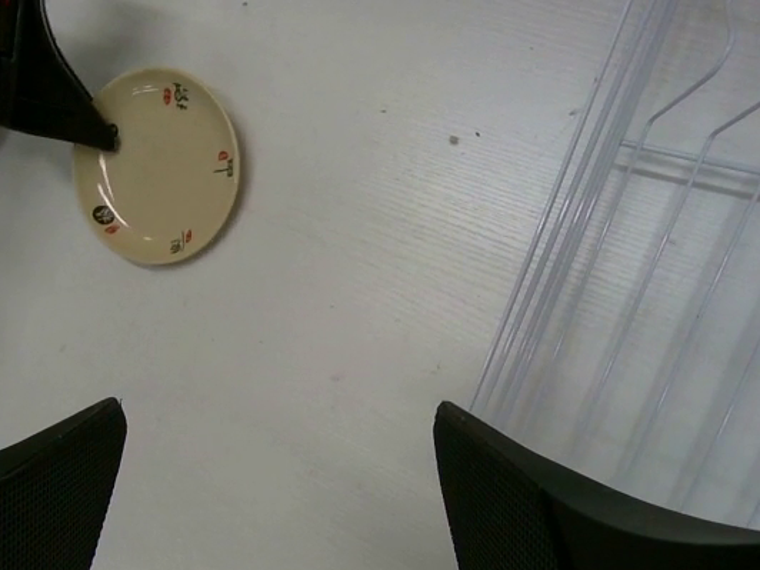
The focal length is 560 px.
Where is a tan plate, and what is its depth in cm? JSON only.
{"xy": [157, 199], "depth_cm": 46.7}
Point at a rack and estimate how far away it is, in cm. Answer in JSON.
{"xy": [622, 370], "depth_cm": 33.3}
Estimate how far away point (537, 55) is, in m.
0.352
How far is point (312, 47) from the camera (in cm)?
41.3
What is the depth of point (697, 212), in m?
0.318
